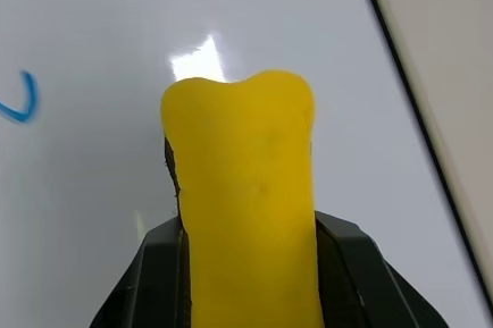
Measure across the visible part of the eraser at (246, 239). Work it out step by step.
True span ≈ 2.4 cm
Edges: (189, 243), (315, 236)
Apparent span = √((315 - 189)² + (243 - 236)²) = 126 px
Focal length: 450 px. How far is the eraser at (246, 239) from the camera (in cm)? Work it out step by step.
Depth = focal length × true span / apparent span = 450 × 2.4 / 126 = 8.6 cm
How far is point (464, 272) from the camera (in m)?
0.185
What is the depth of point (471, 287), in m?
0.184
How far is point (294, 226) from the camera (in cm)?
8.6
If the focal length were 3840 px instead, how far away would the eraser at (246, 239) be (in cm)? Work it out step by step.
Depth = focal length × true span / apparent span = 3840 × 2.4 / 126 = 73.1 cm
